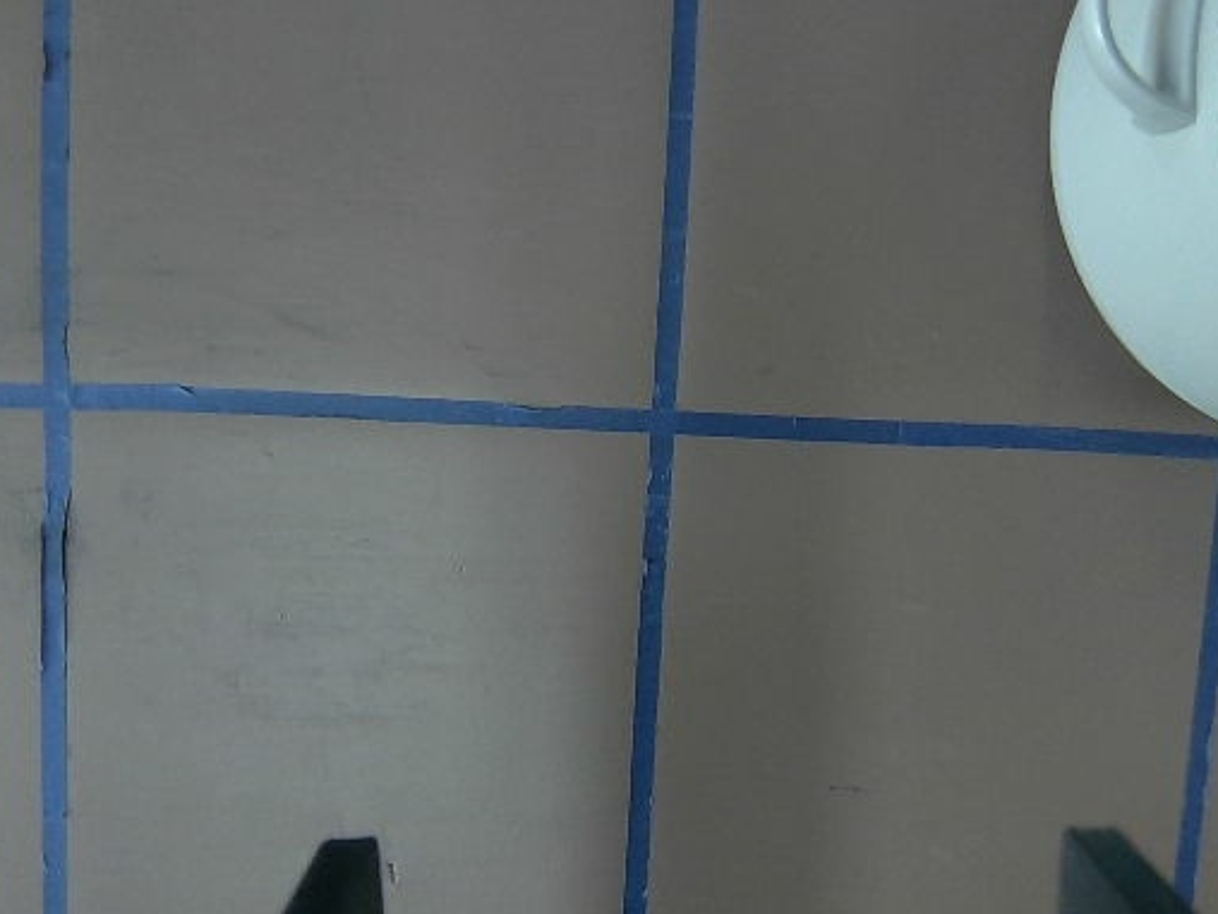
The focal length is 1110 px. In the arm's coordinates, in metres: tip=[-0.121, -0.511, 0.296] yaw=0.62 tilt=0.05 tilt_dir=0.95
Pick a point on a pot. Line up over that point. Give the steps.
Pot: at (1168, 241)
Where the gripper would land: (623, 535)
Error right in the image ≈ 0.172 m
Error up in the image ≈ 0.108 m
Image right, in the arm's axes = (cos(yaw), sin(yaw)) = (cos(0.62), sin(0.62)) = (0.814, 0.581)
Image up, in the arm's axes = (-sin(yaw), cos(yaw)) = (-0.581, 0.814)
Move = error right × image right + error up × image up = 0.172 × (0.814, 0.581) + 0.108 × (-0.581, 0.814) = (0.077, 0.188) m
Target = tip + move = (-0.121, -0.511) + (0.077, 0.188) = (-0.044, -0.323) m
Distance to move = √(0.077² + 0.188²) = 0.203 m
Lined up before the move (within 0.02 m)? 0.203 ≥ 0.02, so no
